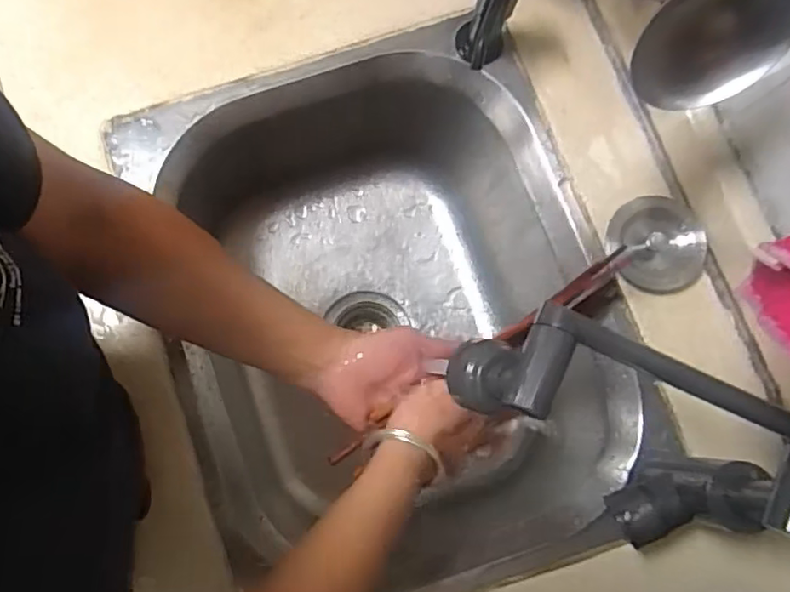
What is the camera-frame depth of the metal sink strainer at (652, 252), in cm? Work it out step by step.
Edges: (606, 244), (708, 244)
Physical size across the view: about 9.1 cm
Size in the image = 708 - 606 = 102 px
Focal length: about 590 px
Distance = focal length * physical size / size in the image = 590 * 9.1 / 102 = 52.6 cm
